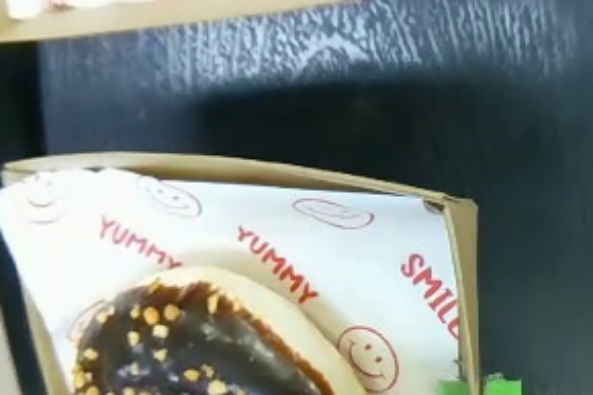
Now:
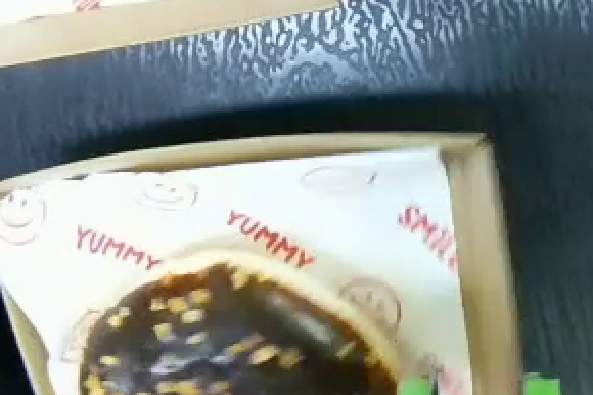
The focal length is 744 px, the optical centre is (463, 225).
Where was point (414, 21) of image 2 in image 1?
[408, 18]
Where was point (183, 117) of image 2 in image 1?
[227, 86]
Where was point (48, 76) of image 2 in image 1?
[119, 51]
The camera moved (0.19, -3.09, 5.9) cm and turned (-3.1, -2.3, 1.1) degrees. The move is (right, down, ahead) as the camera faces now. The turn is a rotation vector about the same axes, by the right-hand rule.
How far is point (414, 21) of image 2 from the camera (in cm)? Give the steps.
Match in image 1: (408, 18)
Lens distortion: small
With the camera's turn undone = (408, 18) rotated by (3.1, 2.3, -1.1) degrees = (433, -25)
Parallax in y = -25 - 21 = -46 px
Pixels from centre = -25 - 225 = -250 px
Depth = (focal length * move down - pixels from centre * move ahead) / parallax = (744 * (-3.09) - (-250) * 5.9) / (-46) = (-2298.96 - (-1475)) / (-46) = -823.96 / (-46) = 17.9 cm
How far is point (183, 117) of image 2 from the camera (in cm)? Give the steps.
Match in image 1: (227, 86)
Lens distortion: too large to triangulate
Estimated depth ≈ 18.7 cm
